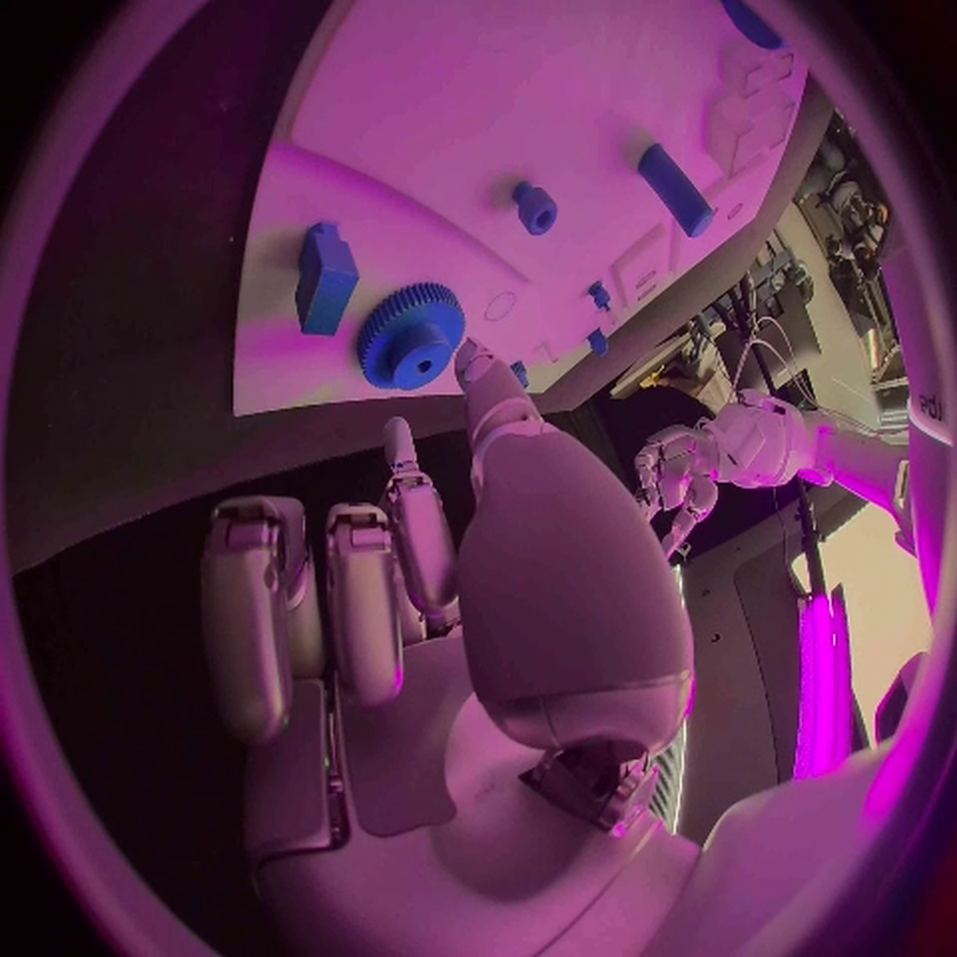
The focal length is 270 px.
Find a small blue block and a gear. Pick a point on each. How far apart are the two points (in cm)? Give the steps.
Small blue block: pixel (327, 274), depth ~ 6.0 cm
Gear: pixel (411, 335), depth ~ 11.9 cm
Offset in the image plane ~ 1.5 cm
Depth offset = 11.9 - 6.0 = 5.9 cm
Total distance = sqrt(offset in the image plane**2 + depth offset**2) = sqrt(1.5**2 + 5.9**2) = 6.1 cm
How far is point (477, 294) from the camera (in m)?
0.140
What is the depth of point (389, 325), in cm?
11.1
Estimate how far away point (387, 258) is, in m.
0.092
